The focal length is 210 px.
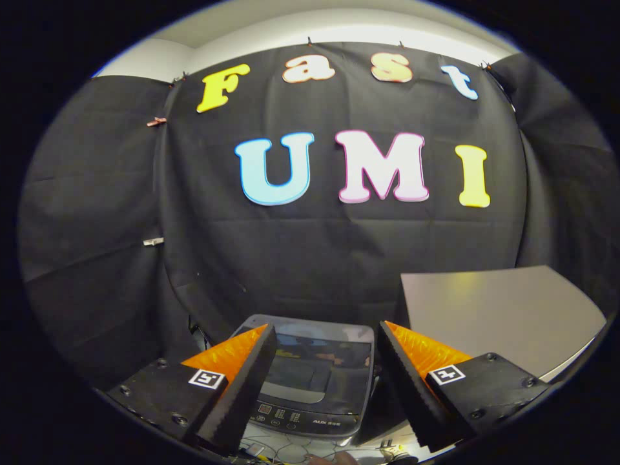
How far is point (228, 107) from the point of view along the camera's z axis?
75.4 centimetres

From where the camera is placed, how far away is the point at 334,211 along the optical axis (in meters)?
0.783

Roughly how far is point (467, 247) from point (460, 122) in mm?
635

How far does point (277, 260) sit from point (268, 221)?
0.188 meters

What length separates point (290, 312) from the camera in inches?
35.32

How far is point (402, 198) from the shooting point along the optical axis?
0.732 metres

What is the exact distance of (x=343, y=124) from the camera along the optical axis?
0.712m

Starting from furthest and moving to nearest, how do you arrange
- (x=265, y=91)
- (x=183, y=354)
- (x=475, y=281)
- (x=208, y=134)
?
(x=183, y=354) > (x=208, y=134) > (x=265, y=91) > (x=475, y=281)

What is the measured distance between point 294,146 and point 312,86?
0.348m

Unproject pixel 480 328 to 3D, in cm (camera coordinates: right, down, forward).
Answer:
(21.3, 13.7, 17.3)

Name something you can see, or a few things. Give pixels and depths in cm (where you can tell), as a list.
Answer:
- small grey top-loading washing machine (312,382)
- grey table (489,316): 18.7 cm
- pale floor (290,448)
- control panel (296,413)

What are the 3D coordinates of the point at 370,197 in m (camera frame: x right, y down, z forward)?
(0.221, -0.149, 0.752)

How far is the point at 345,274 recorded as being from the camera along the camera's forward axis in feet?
2.694

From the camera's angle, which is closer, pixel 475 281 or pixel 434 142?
pixel 475 281

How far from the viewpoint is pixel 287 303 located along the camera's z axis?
0.889 meters

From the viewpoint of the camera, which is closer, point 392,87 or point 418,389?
point 418,389

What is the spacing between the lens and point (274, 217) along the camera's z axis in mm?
824

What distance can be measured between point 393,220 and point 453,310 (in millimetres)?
569
